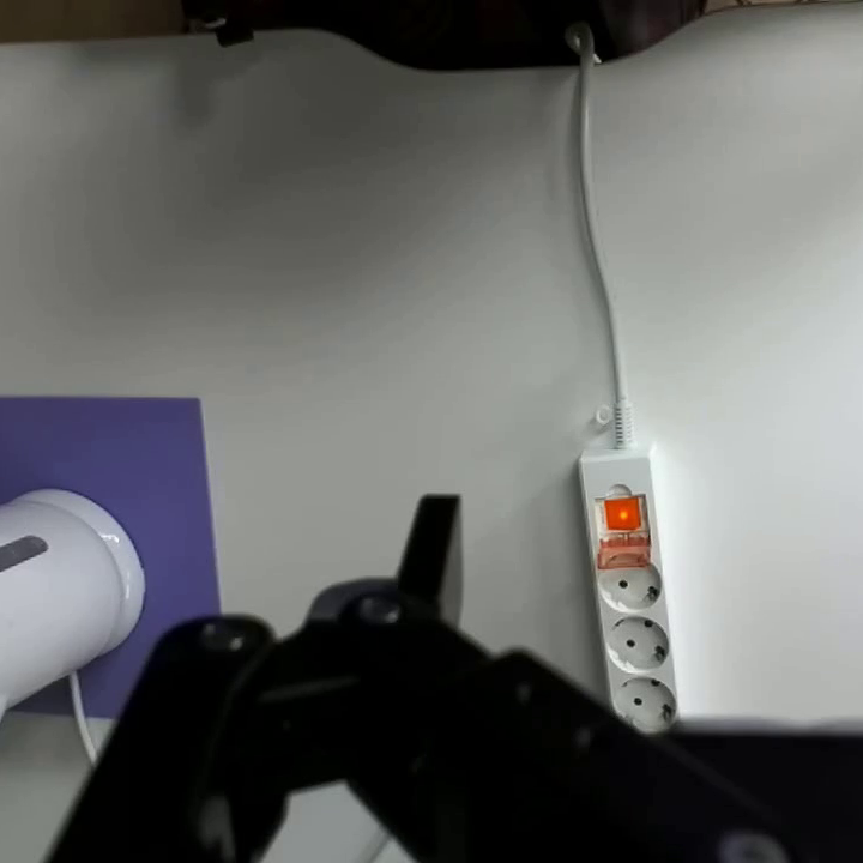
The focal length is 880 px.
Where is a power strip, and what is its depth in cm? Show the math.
Position in the image: (614, 469)
Opposite edges: (596, 593), (662, 587)
Apparent size = sqrt((662 - 596)^2 + (593 - 587)^2) = 66 px
True size: about 4.4 cm
Depth = focal length * true size / apparent size = 880 * 4.4 / 66 = 58.7 cm
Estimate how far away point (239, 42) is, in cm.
56.4
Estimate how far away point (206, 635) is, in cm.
10.6
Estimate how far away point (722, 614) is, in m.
0.598
